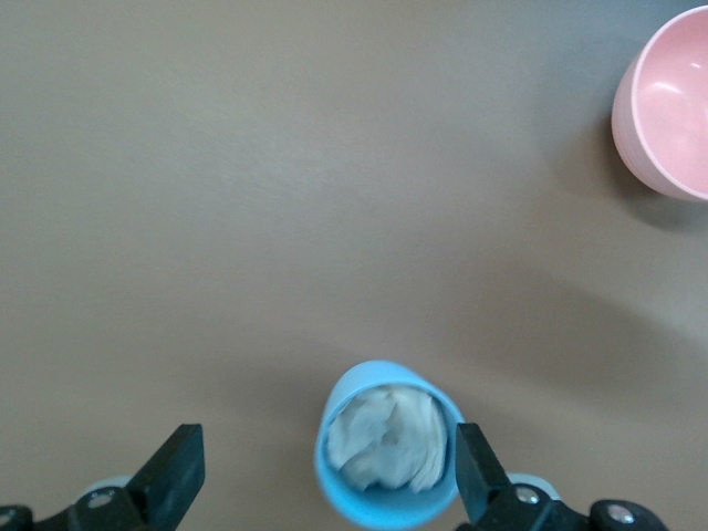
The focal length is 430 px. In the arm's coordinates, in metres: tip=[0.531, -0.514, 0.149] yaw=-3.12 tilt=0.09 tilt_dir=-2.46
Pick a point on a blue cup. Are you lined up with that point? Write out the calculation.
Blue cup: at (379, 508)
Spot straight below the gripper: (328, 347)
Gap right in the image ≈ 0.026 m
Gap up in the image ≈ -0.072 m
Image right, in the arm's axes = (cos(yaw), sin(yaw)) = (cos(-3.12), sin(-3.12)) = (-1.000, -0.022)
Image up, in the arm's axes = (-sin(yaw), cos(yaw)) = (0.022, -1.000)
Move = gap right * image right + gap up * image up = 0.026 * (-1.000, -0.022) + (-0.072) * (0.022, -1.000) = (-0.028, 0.071) m
Target = tip + move = (0.531, -0.514) + (-0.028, 0.071) = (0.503, -0.443) m
Distance to move = sqrt((-0.028)^2 + 0.071^2) = 0.076 m
Lined up (within 0.02 m)? 0.076 >= 0.02, so no
